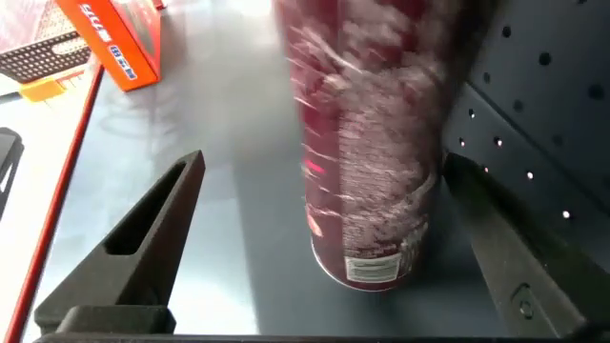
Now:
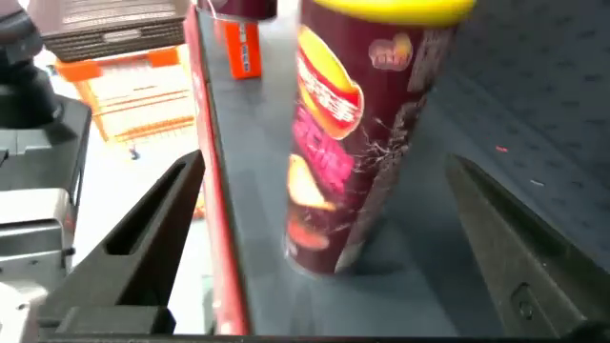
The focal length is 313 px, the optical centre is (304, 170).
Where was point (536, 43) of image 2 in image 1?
out of view
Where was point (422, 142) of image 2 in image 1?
hidden
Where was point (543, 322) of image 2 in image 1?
on the gripper
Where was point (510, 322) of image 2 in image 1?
on the gripper
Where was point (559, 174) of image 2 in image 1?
hidden
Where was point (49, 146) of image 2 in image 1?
out of view
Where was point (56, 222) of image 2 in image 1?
out of view
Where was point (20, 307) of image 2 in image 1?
out of view
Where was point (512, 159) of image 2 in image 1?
hidden
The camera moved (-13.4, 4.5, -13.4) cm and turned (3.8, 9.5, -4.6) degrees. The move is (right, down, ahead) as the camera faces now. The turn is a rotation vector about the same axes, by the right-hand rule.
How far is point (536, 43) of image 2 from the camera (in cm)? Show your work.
Match in image 1: out of view, so can't triangulate
Estimated depth ≈ 25.3 cm
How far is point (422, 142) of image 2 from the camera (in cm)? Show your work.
Match in image 1: hidden, so can't triangulate
Estimated depth ≈ 36.0 cm
